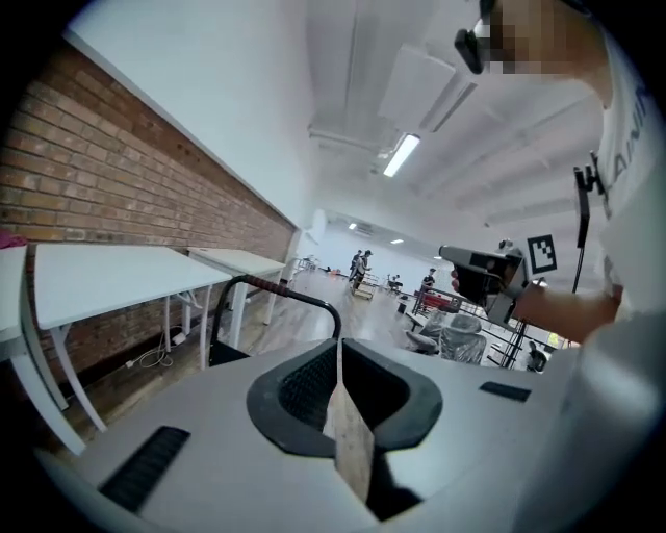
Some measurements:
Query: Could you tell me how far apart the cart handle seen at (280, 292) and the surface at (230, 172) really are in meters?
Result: 1.16 m
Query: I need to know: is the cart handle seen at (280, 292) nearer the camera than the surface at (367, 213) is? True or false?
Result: true
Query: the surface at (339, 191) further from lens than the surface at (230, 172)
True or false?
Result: true
